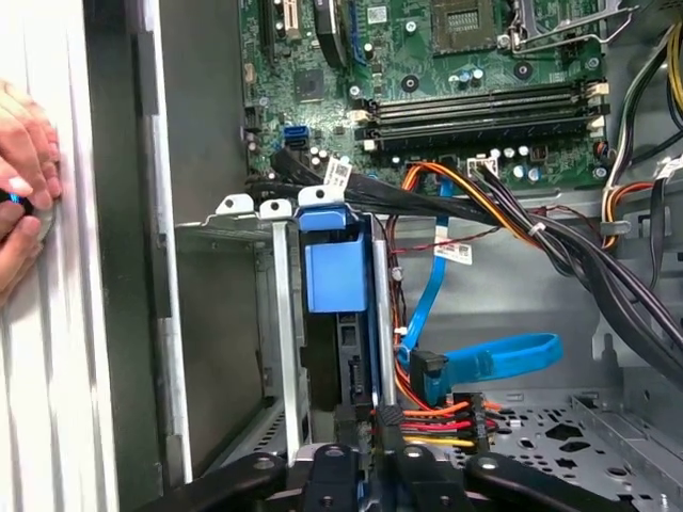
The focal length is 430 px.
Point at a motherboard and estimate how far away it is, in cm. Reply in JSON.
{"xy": [382, 85], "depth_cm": 29.7}
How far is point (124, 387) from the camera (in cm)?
15.5
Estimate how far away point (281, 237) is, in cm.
16.7
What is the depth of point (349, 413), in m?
0.15
